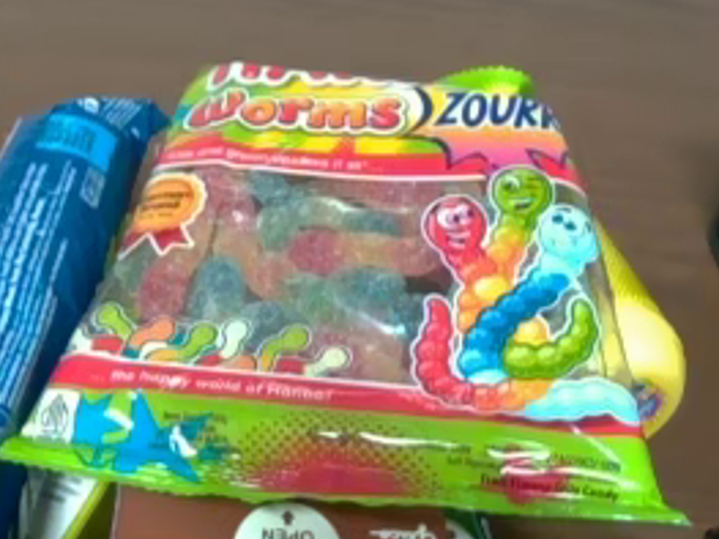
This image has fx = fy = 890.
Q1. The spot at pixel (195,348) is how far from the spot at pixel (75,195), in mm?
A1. 70mm

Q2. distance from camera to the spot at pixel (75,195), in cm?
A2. 24.6cm

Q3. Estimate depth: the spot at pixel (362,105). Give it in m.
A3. 0.266m

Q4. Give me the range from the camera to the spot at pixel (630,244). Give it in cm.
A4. 35.2cm

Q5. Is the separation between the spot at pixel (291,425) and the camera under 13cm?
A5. Nope

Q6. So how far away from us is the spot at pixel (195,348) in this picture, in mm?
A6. 206mm

